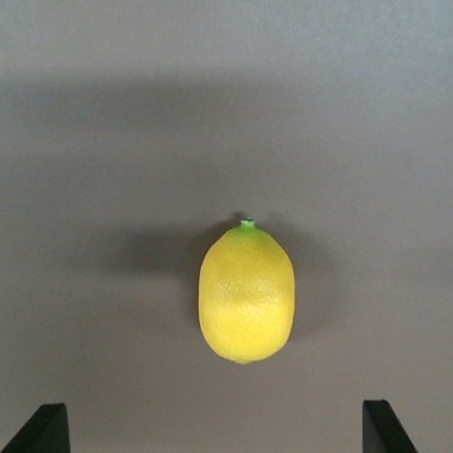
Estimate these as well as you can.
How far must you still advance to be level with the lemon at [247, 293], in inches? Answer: 5.0in
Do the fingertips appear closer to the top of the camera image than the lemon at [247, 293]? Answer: no
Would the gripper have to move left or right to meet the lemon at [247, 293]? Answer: right
